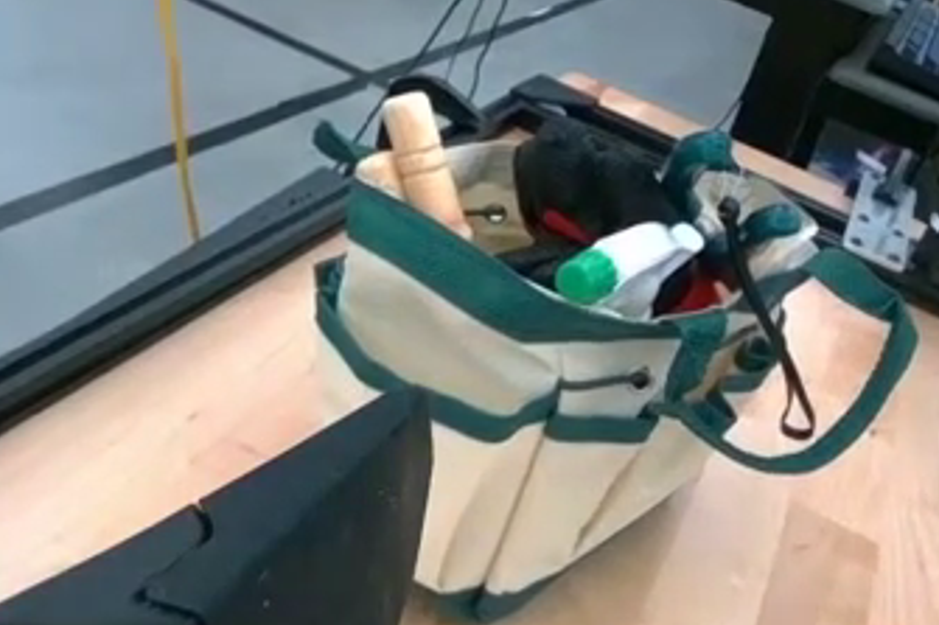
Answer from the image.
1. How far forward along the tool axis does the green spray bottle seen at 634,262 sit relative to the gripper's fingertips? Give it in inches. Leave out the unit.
7.0
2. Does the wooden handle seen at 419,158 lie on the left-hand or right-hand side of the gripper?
left
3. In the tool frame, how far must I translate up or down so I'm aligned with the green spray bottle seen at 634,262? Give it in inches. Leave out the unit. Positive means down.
1.8
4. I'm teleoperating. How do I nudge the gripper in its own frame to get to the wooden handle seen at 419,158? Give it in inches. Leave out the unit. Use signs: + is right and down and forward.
-2.9, 0.8, 8.4
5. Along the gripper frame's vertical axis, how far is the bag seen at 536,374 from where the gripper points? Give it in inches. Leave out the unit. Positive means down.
3.0
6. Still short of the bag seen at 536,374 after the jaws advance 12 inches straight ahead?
no
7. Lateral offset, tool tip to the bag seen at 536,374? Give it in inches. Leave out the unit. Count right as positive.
-1.2
